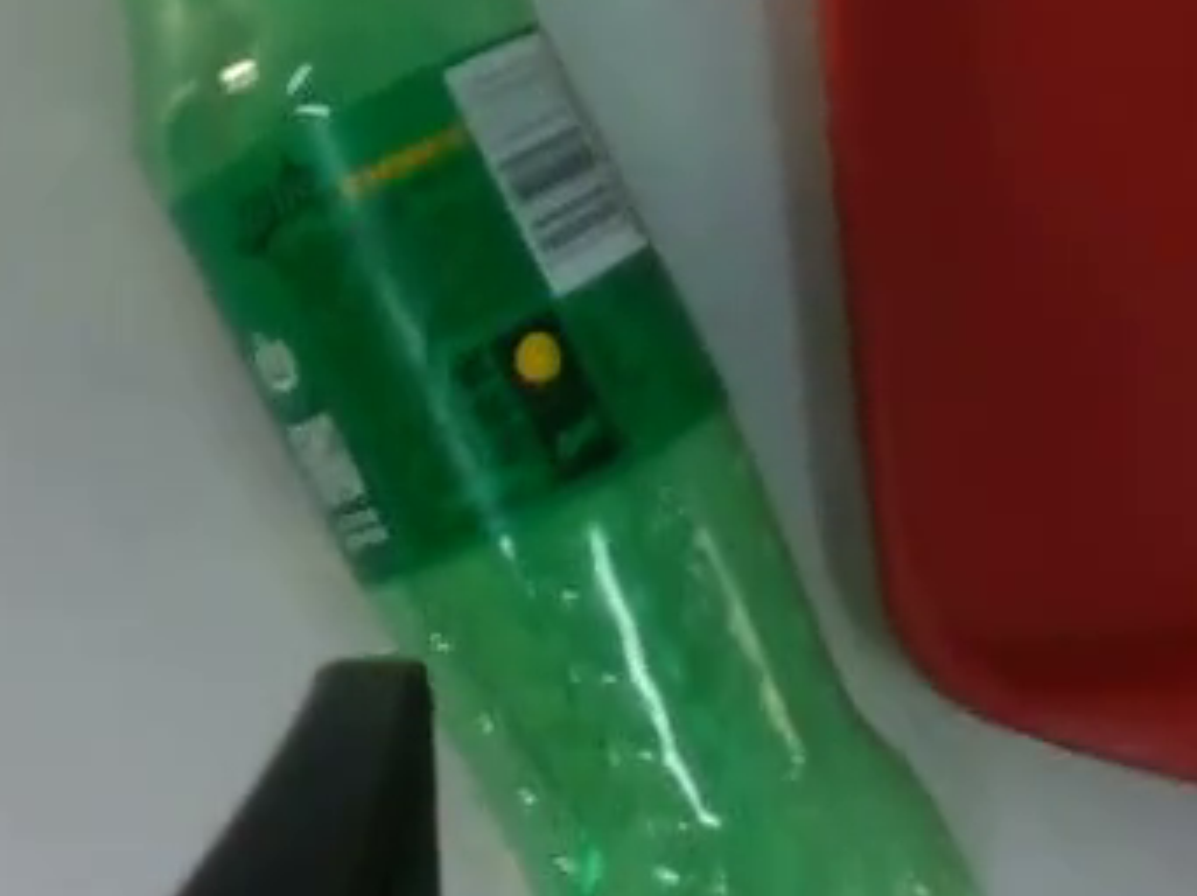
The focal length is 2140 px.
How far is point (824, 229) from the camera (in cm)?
36.1
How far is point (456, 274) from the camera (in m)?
0.284
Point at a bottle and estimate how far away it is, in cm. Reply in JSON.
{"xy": [369, 152], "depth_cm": 28.5}
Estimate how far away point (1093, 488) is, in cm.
36.8
